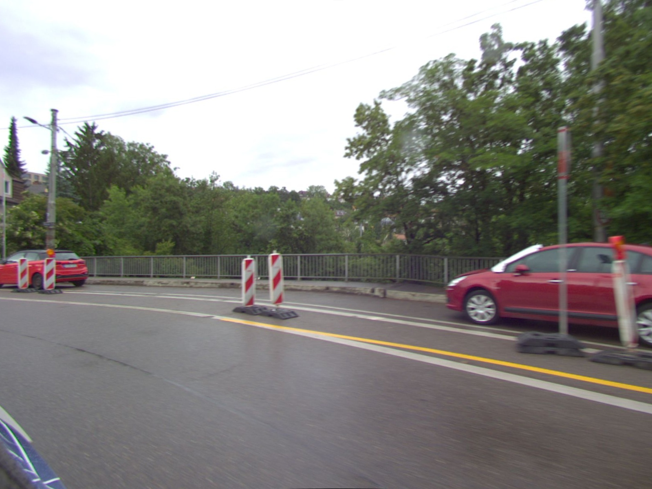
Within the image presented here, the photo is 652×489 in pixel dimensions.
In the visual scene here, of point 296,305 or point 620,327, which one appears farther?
point 296,305

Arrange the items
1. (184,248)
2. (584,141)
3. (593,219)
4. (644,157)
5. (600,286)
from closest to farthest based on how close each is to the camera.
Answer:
(600,286)
(644,157)
(584,141)
(593,219)
(184,248)

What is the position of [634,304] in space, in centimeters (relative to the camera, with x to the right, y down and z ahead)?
(443, 84, 567)

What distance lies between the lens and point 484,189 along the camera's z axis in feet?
45.9

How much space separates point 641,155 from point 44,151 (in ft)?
95.3

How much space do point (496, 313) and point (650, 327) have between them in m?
2.21

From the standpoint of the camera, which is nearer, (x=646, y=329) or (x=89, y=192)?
(x=646, y=329)

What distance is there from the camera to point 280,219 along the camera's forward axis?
4158 centimetres

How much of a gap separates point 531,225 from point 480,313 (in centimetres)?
521

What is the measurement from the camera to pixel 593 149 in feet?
38.6

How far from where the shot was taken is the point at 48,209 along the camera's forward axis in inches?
938

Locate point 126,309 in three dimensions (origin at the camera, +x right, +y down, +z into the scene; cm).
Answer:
(-480, 152, 1001)

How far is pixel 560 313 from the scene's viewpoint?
6.33 m

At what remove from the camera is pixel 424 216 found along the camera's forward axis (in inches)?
596

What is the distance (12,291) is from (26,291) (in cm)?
139

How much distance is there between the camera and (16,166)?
176ft

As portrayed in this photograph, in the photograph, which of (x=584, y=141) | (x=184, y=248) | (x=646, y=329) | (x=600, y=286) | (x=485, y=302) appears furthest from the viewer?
(x=184, y=248)

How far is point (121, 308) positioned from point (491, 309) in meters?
8.50

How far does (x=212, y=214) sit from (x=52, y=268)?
31.0m

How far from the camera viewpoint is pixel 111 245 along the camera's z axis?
103 feet

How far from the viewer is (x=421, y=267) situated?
16048 millimetres

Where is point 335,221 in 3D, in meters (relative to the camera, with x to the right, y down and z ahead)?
(1.11, -2.46, 43.70)

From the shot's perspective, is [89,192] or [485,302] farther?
[89,192]
